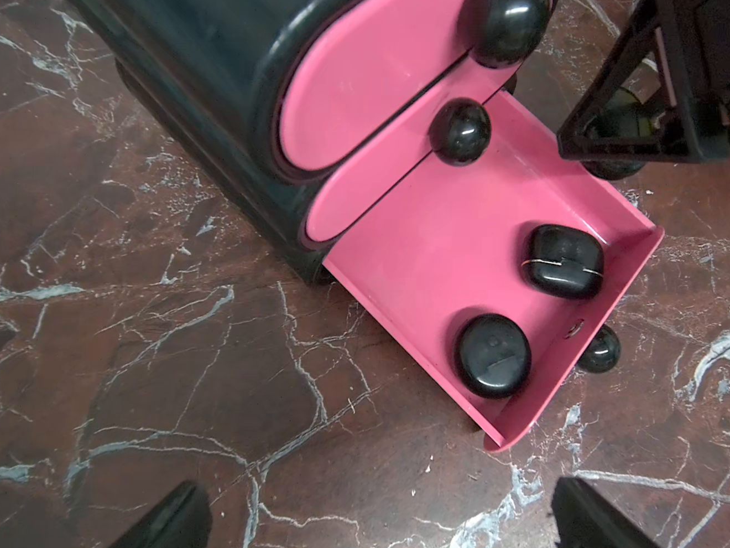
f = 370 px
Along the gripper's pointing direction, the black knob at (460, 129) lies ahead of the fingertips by 5.0 in.
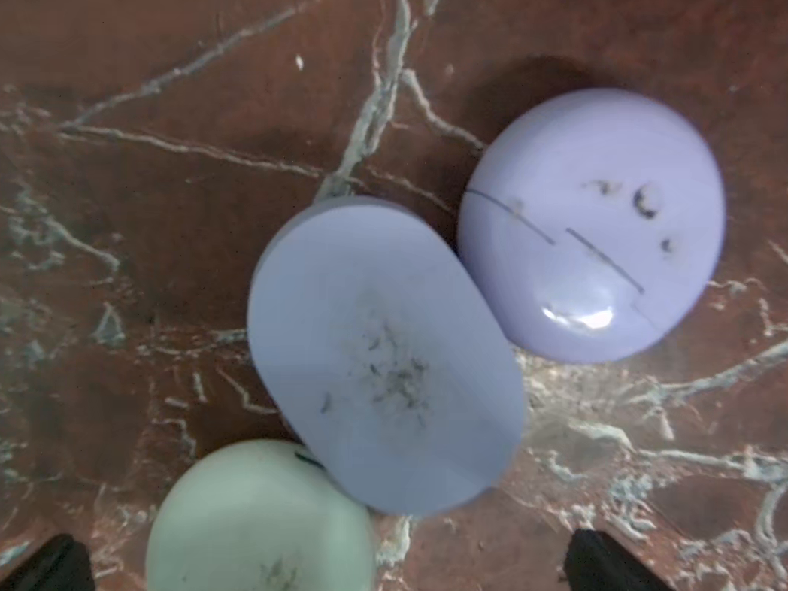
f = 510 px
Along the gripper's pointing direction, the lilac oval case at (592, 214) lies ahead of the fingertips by 0.8 in.
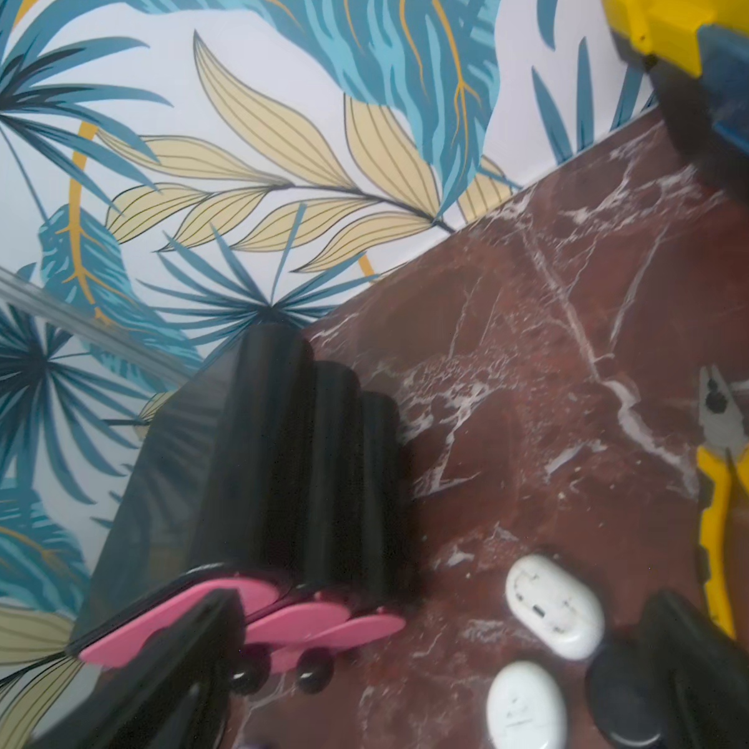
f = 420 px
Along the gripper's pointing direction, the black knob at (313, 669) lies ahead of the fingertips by 5.3 in.
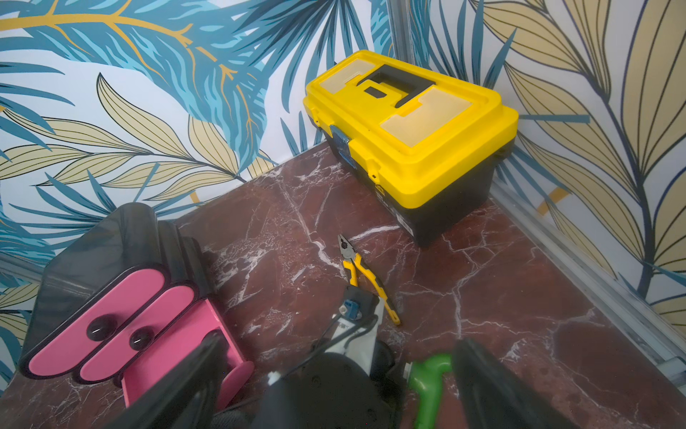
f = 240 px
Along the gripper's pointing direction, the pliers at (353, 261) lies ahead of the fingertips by 10.7 in.
